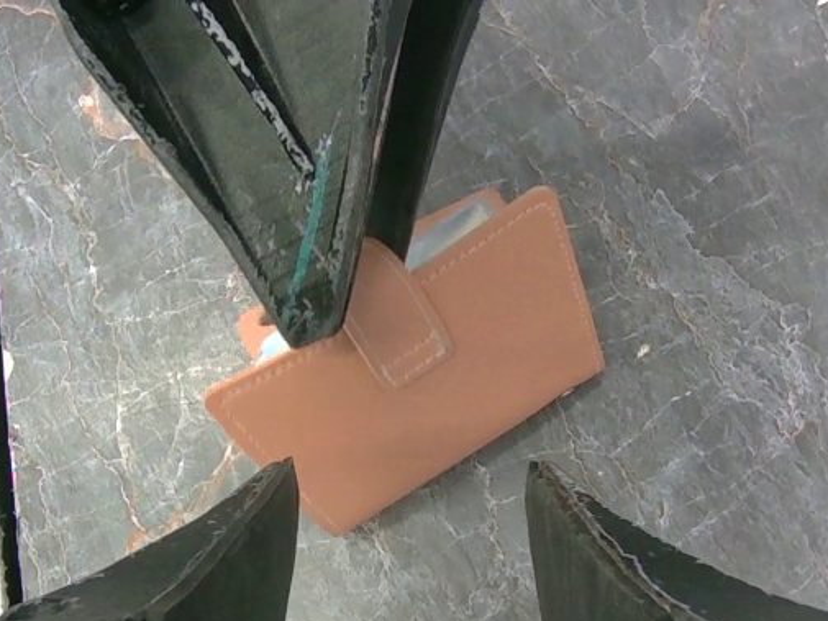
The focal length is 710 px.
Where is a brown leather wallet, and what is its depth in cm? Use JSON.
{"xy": [466, 343], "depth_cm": 19.8}
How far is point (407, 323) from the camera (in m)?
0.186
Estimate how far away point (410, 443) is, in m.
0.209
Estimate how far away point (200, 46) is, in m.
0.131
